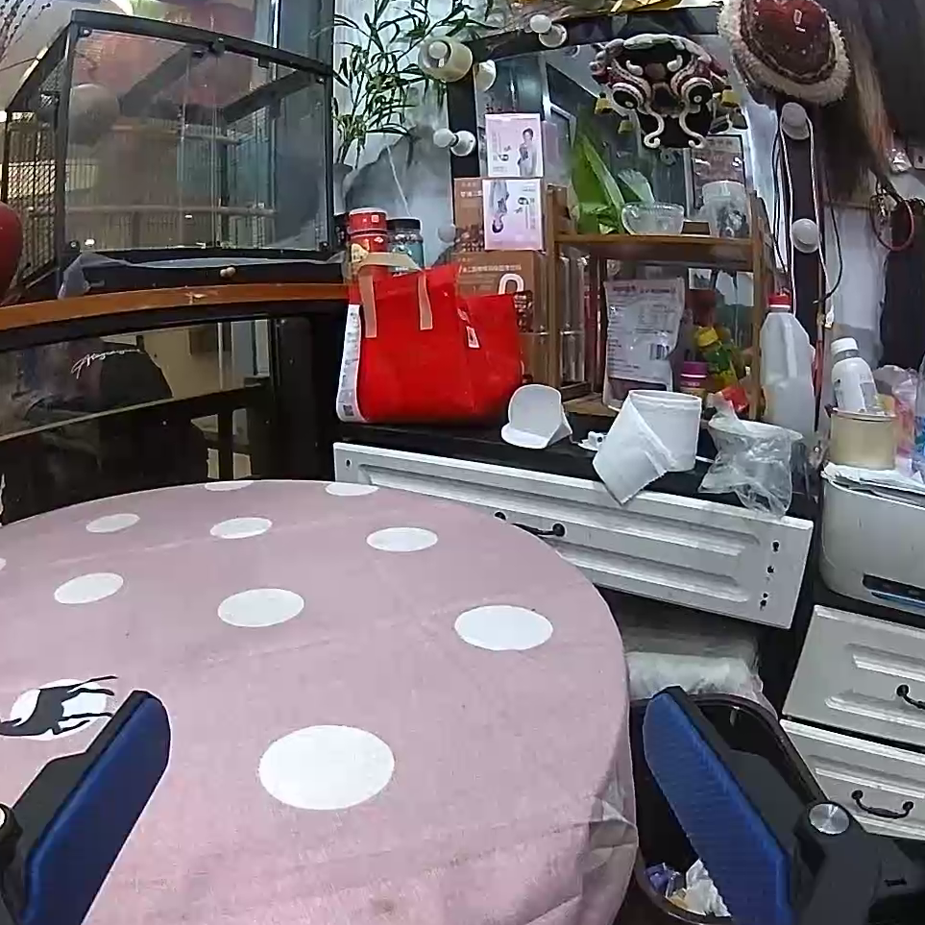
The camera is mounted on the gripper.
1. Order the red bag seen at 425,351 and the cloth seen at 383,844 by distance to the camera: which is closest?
the cloth
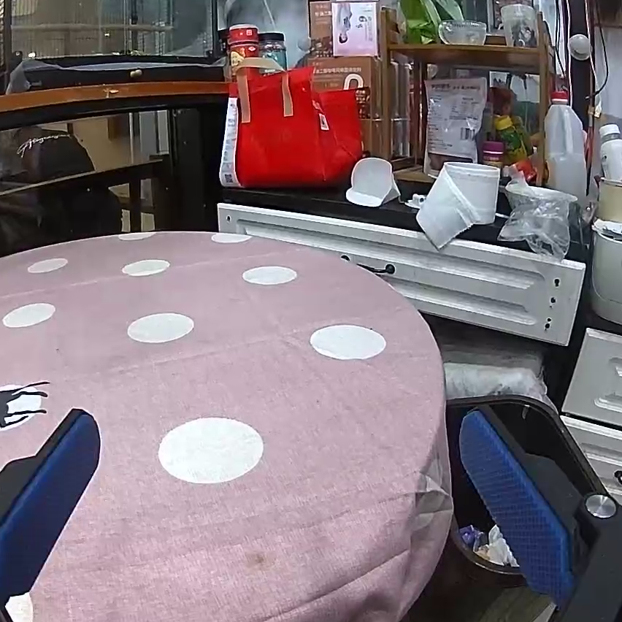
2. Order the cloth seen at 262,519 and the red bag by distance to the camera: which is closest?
the cloth
